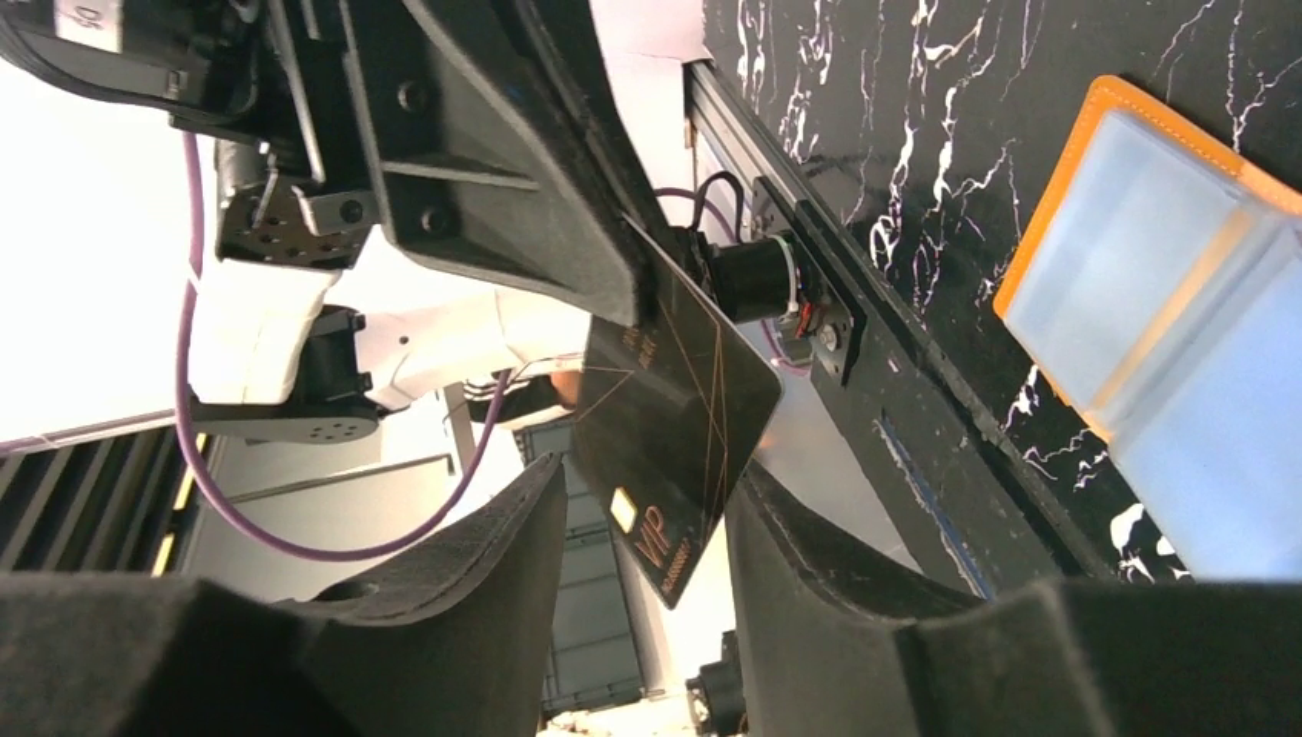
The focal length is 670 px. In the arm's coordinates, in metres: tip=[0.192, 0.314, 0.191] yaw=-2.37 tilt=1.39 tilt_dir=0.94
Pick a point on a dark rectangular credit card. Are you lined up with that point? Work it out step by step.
Dark rectangular credit card: at (680, 392)
Going straight down, the gripper lands at: (648, 459)
Offset right in the image ≈ -0.005 m (measured in the arm's xy plane; from this camera angle, the point appears right of the landing spot)
Offset up in the image ≈ 0.021 m
Image right, in the arm's axes = (cos(yaw), sin(yaw)) = (cos(-2.37), sin(-2.37)) = (-0.717, -0.697)
Image up, in the arm's axes = (-sin(yaw), cos(yaw)) = (0.697, -0.717)
Move = offset right × image right + offset up × image up = -0.005 × (-0.717, -0.697) + 0.021 × (0.697, -0.717) = (0.018, -0.012) m
Goal = tip + move = (0.192, 0.314) + (0.018, -0.012) = (0.210, 0.302) m
Distance to move = √(0.018² + (-0.012)²) = 0.022 m
Lined up (within 0.02 m)? 0.022 ≥ 0.02, so no
